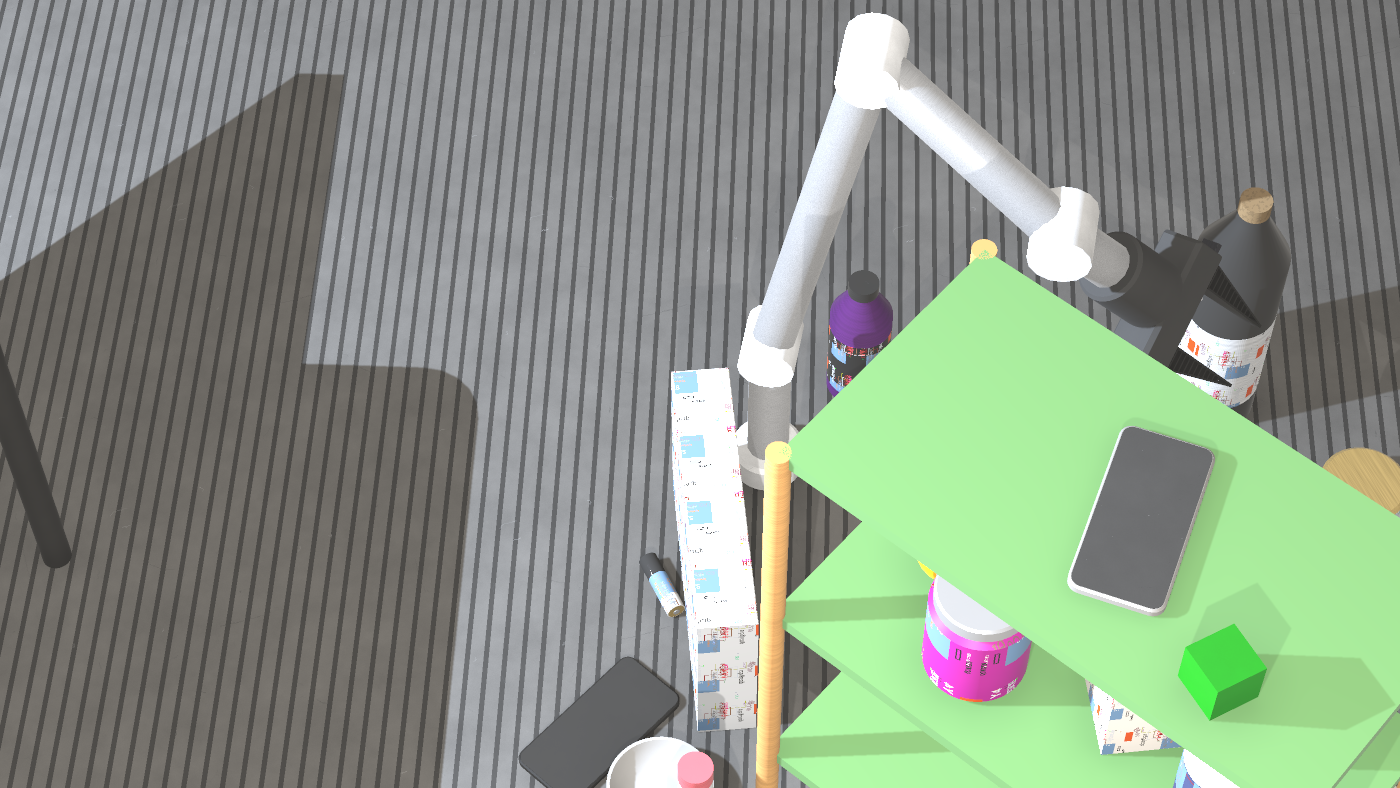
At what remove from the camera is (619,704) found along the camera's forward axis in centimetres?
267.1

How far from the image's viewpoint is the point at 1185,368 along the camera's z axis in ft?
8.139

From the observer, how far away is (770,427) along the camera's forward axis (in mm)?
2746

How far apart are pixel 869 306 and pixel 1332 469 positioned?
47.5cm

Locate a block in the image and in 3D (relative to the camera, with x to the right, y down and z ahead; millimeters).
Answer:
[1222, 672], at (341, 182, 1883)

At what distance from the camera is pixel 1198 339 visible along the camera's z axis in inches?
108.18

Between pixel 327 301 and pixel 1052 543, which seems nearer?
pixel 1052 543

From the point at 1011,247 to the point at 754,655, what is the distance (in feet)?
2.095

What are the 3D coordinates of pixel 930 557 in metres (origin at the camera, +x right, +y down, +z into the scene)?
(0.158, 0.112, 1.979)

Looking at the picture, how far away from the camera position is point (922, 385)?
6.764 feet

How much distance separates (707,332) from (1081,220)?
67.8cm

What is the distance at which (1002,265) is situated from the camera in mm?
2123

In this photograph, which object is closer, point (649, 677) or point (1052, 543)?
point (1052, 543)

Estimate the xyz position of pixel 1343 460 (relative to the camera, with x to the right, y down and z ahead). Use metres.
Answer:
(0.622, 0.064, 2.791)

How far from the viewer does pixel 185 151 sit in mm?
3062

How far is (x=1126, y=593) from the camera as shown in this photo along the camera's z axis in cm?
195.3

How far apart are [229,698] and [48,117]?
0.753 meters

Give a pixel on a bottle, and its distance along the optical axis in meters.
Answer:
(1259, 286), 2.661 meters
